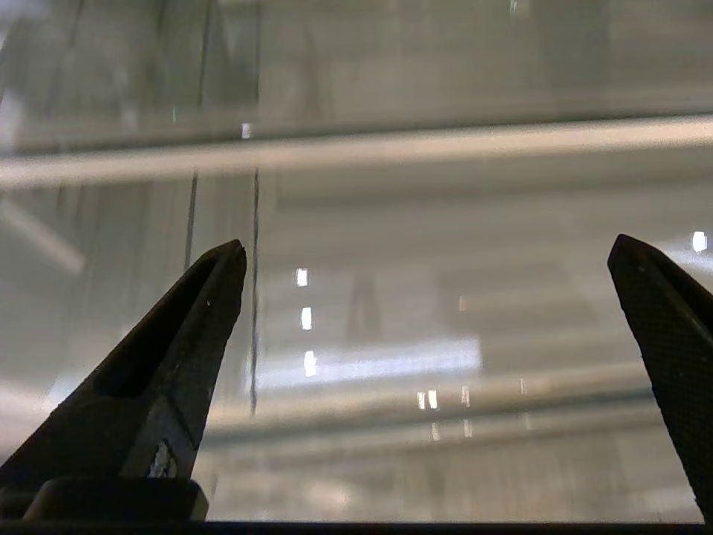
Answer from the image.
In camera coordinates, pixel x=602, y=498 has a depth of 0.252 meters.
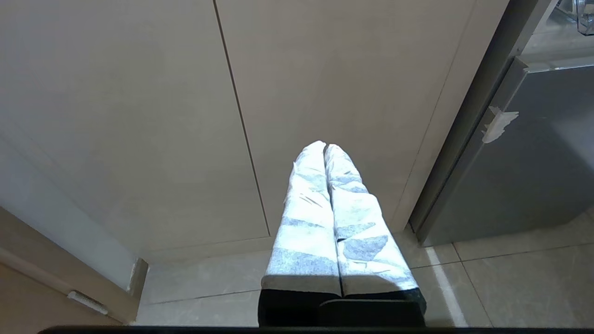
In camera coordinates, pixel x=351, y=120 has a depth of 0.737 meters.
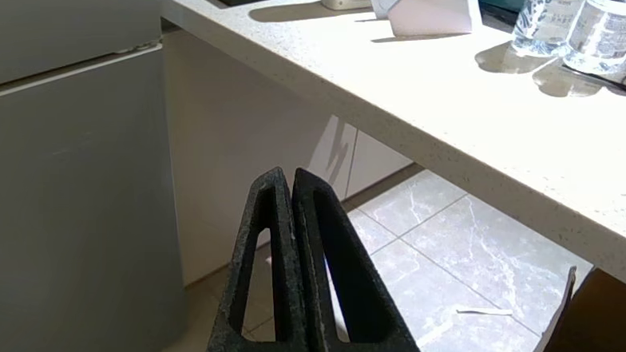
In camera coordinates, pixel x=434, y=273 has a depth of 1.492 meters.
